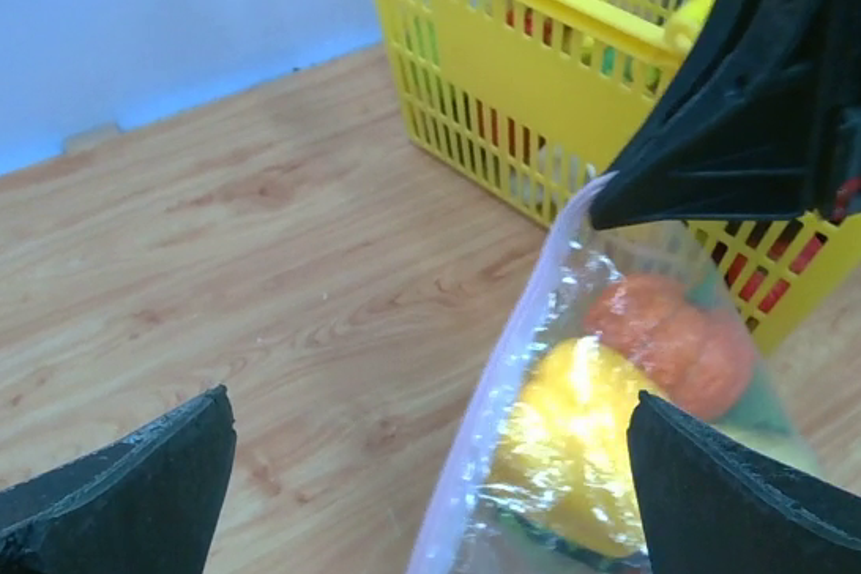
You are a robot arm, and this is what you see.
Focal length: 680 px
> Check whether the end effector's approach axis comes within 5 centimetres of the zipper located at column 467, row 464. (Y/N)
N
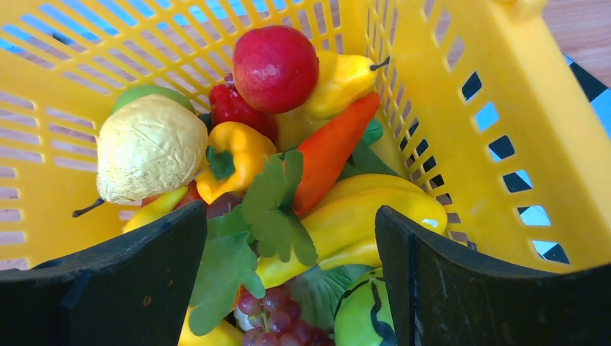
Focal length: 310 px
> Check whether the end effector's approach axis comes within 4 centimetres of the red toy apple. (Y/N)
Y
